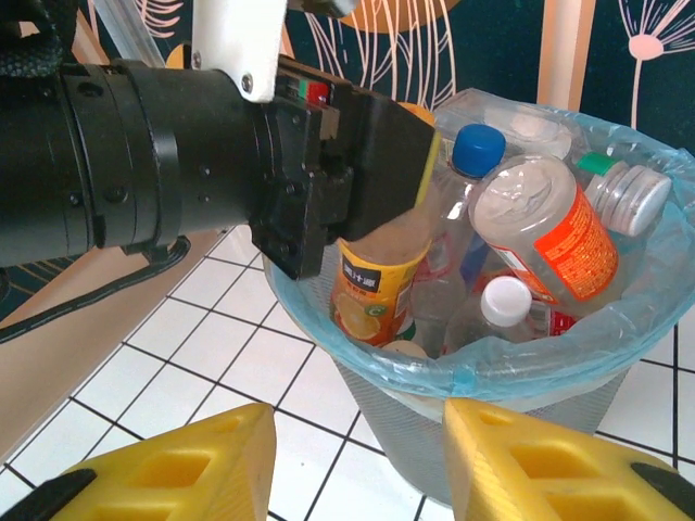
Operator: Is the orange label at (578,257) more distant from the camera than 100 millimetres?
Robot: Yes
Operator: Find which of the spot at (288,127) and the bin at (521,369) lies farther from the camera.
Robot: The bin at (521,369)
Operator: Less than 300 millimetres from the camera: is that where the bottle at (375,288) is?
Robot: Yes
